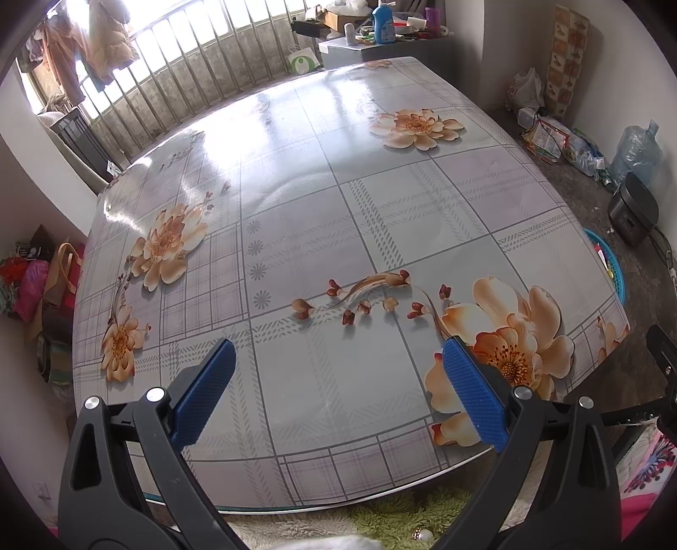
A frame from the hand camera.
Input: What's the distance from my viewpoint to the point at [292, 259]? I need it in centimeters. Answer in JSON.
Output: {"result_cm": 20.5}
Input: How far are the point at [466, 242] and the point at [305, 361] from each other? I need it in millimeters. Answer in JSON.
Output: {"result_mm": 149}
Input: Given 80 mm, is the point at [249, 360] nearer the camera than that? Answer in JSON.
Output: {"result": false}
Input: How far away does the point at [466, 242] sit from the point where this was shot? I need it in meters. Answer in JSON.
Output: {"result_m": 0.186}
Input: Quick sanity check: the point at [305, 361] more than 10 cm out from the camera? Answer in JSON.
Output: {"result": true}
